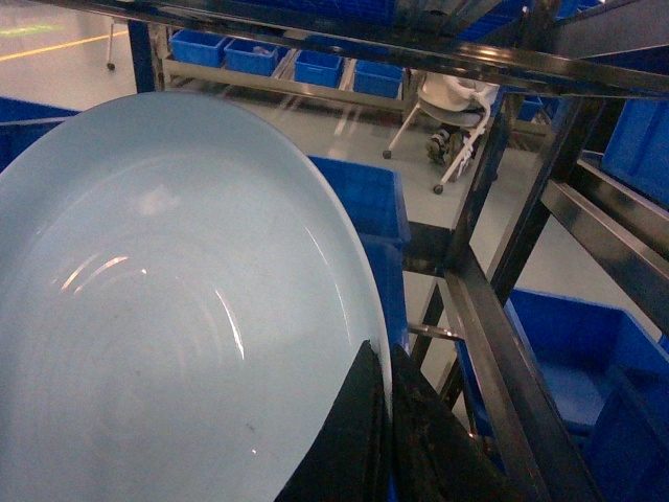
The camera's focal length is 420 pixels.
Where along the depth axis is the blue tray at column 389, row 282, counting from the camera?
Around 40.2 centimetres
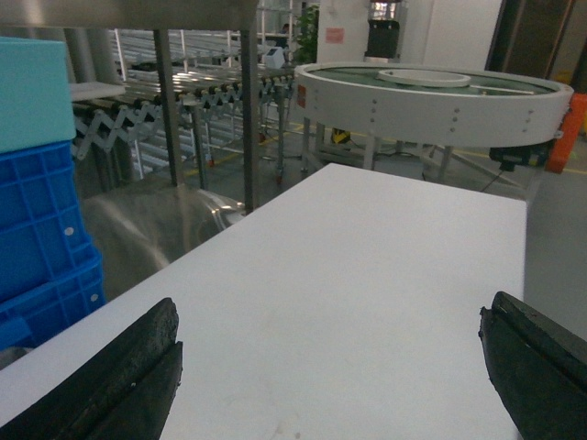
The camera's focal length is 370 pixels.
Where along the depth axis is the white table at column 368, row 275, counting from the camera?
Around 58.3 centimetres
